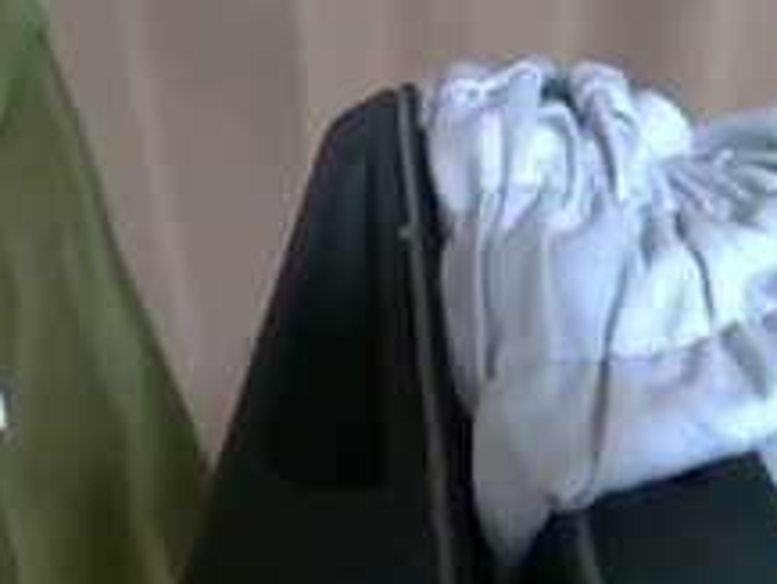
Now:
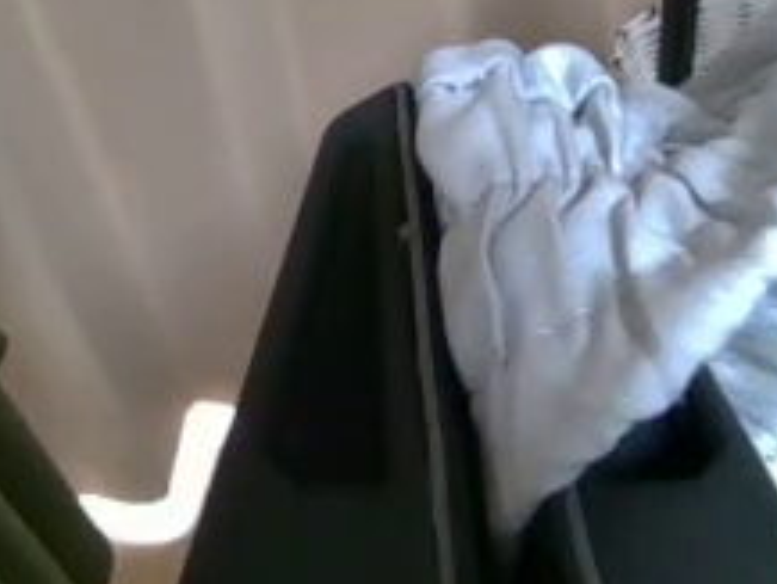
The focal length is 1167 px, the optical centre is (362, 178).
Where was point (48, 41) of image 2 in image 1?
[179, 233]
